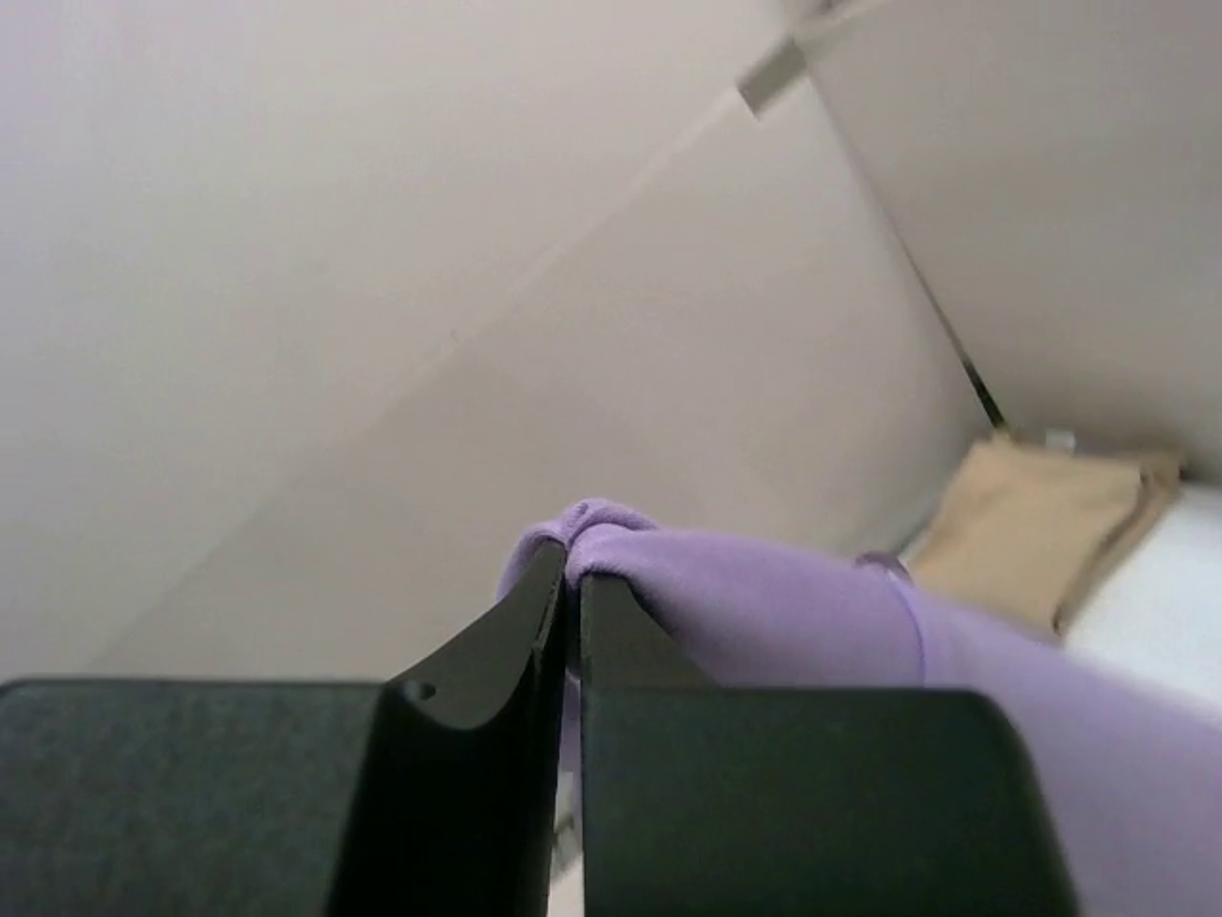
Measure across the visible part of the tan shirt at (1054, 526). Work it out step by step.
Actual size ~ 20.7 cm
Edges: (960, 467), (1117, 565)
Size in the image = sqrt((1117 - 960)**2 + (565 - 467)**2) = 185 px
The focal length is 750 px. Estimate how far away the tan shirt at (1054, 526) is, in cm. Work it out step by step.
Depth = focal length * actual size / size in the image = 750 * 20.7 / 185 = 83.9 cm
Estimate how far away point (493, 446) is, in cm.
76.4
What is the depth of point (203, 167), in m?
0.620
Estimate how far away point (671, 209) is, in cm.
75.2
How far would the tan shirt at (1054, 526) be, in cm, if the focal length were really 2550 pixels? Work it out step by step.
Depth = focal length * actual size / size in the image = 2550 * 20.7 / 185 = 285.3 cm
